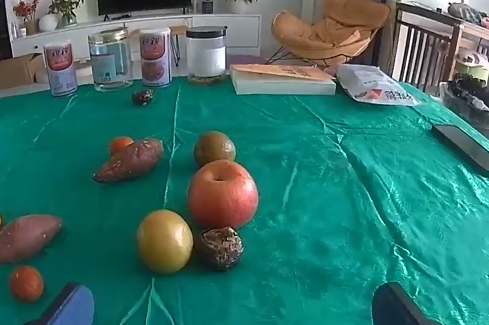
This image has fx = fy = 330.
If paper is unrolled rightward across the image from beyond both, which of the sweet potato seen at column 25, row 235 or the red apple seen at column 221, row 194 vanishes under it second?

the red apple

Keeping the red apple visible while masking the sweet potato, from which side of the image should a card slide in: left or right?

left

